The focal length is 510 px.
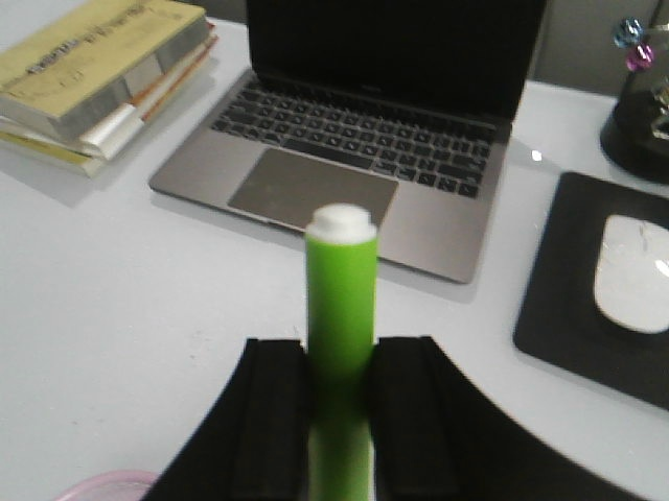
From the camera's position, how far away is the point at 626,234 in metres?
0.415

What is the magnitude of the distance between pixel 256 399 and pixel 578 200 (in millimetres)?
453

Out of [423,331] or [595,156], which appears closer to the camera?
[423,331]

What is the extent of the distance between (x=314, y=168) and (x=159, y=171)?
14.7cm

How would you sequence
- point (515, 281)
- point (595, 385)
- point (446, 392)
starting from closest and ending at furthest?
1. point (446, 392)
2. point (595, 385)
3. point (515, 281)

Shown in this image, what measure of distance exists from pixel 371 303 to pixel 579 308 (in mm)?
347

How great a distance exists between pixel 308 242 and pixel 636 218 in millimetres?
450

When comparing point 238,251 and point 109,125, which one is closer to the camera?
point 238,251

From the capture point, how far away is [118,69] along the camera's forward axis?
0.493 metres

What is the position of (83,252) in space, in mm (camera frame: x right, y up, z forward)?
(-212, -12, 442)

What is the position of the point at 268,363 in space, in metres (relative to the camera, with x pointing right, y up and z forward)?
(-0.013, -0.025, 0.103)

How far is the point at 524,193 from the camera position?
0.482m

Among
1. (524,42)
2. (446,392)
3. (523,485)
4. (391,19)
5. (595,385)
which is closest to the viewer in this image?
(523,485)

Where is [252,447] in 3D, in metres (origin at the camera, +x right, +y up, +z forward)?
(-0.012, -0.032, 0.080)

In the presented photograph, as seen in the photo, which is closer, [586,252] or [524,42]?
[586,252]

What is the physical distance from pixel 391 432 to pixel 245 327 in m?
0.318

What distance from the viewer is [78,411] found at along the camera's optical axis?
35.1 cm

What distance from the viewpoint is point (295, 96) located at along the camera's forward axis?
567mm

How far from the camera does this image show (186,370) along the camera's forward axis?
0.370 m

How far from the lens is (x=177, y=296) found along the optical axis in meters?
0.411

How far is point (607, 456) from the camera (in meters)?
0.328

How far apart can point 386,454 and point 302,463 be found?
0.013 metres

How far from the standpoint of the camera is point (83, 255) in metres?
0.440
